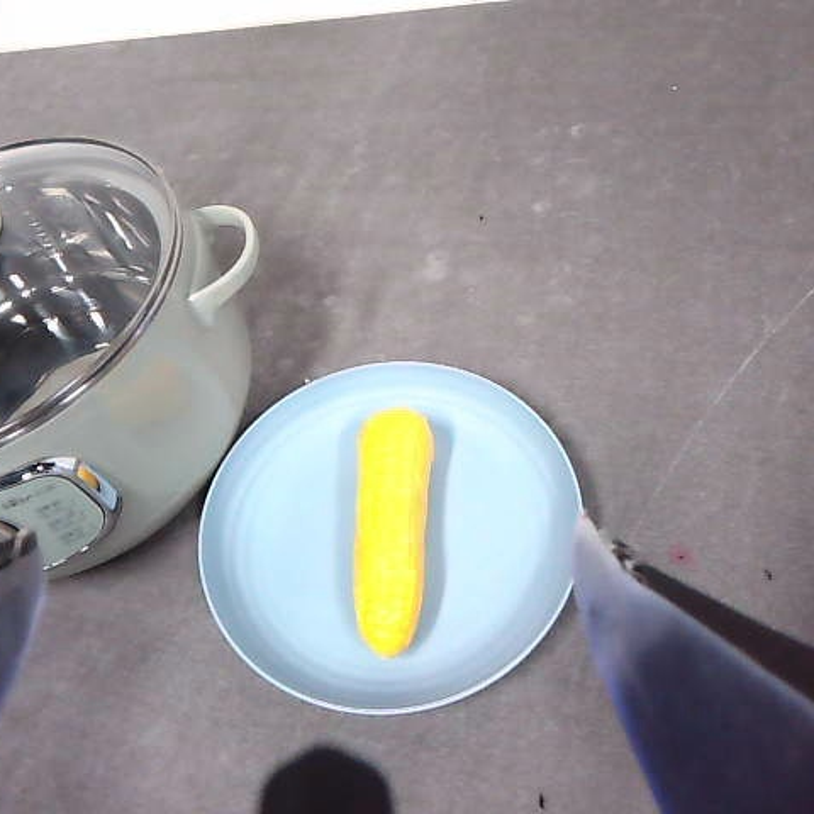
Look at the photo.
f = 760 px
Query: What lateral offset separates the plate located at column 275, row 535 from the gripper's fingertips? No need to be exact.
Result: Left 2 centimeters.
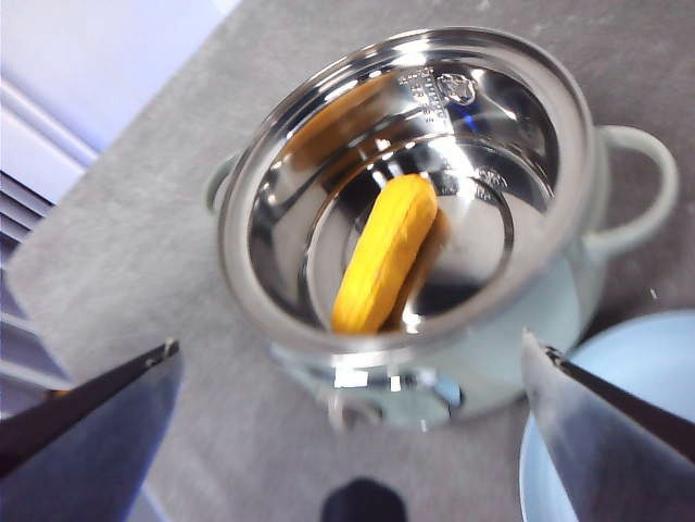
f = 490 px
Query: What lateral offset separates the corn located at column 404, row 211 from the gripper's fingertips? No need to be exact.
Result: Right 3 centimeters.
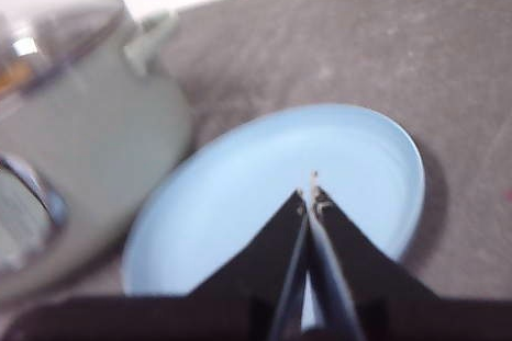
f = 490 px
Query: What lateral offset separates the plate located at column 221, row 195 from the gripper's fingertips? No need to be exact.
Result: Left 7 centimeters.
